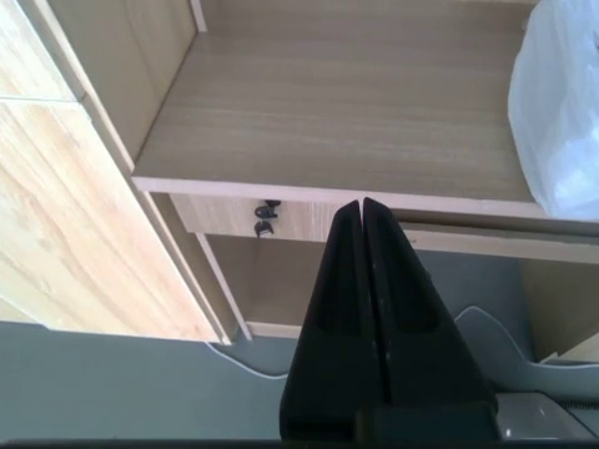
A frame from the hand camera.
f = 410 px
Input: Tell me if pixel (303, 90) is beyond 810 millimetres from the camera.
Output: no
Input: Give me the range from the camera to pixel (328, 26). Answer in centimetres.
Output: It's about 72.7 centimetres away.
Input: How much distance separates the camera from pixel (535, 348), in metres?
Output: Depth: 1.093 metres.
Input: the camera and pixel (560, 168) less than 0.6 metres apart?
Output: yes
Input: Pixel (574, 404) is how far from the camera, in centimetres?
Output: Its depth is about 102.8 centimetres.
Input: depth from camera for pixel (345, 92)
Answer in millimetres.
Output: Depth: 617 millimetres.
